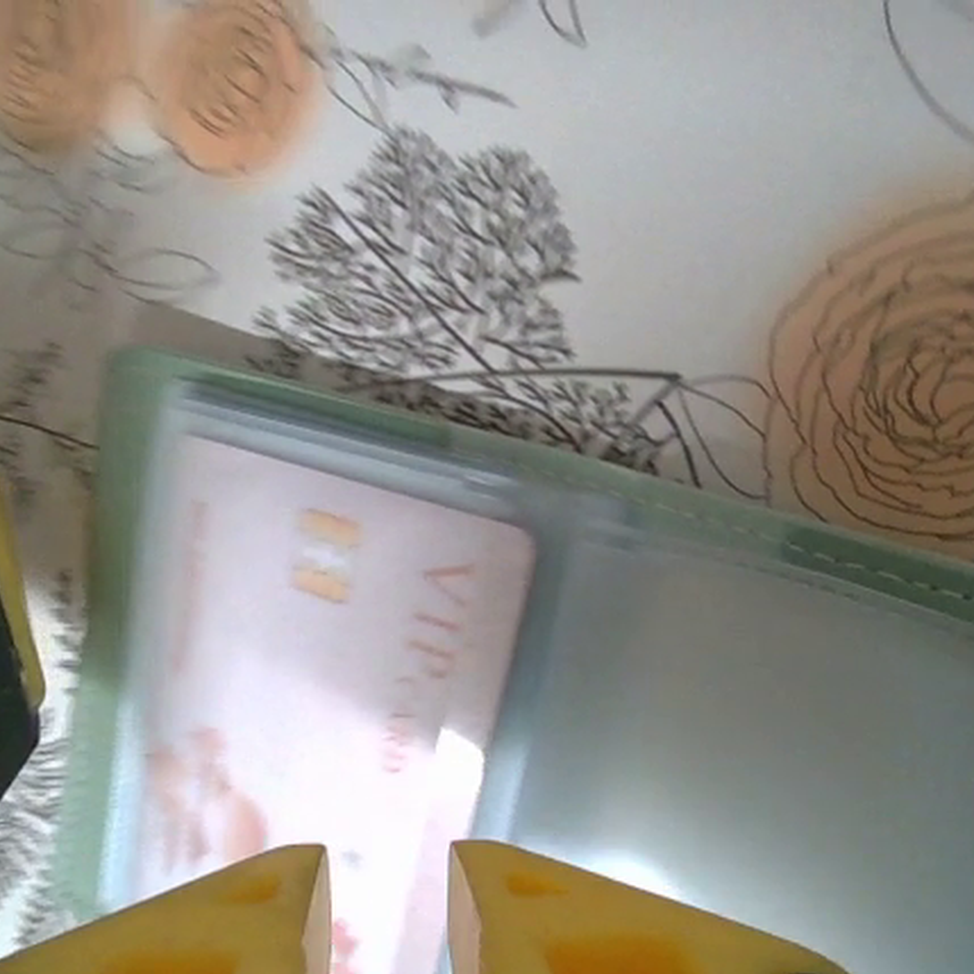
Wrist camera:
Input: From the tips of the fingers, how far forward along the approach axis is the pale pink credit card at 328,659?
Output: 4.5 cm
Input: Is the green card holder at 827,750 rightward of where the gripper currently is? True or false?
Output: true
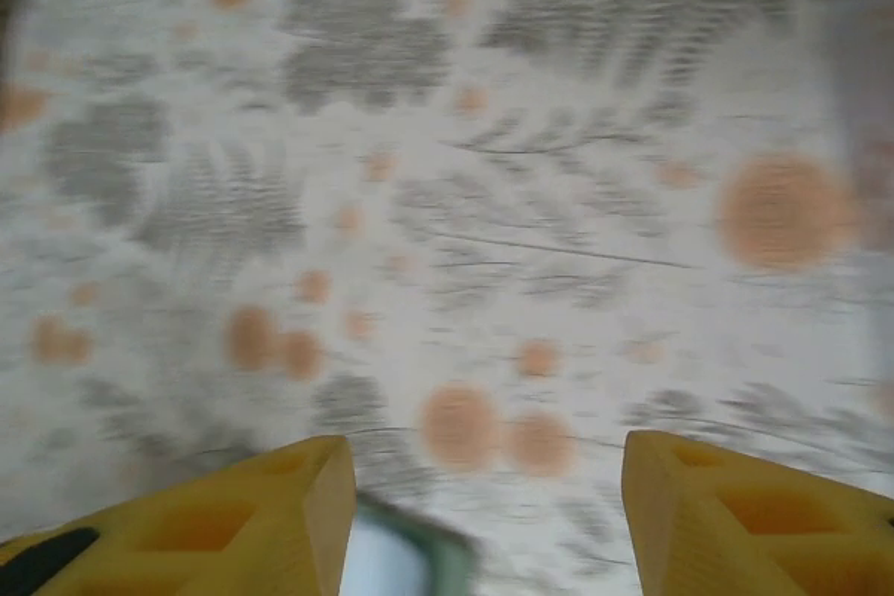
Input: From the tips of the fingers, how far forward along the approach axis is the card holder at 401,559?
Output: 12.2 cm
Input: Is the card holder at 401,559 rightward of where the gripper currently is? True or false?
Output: false
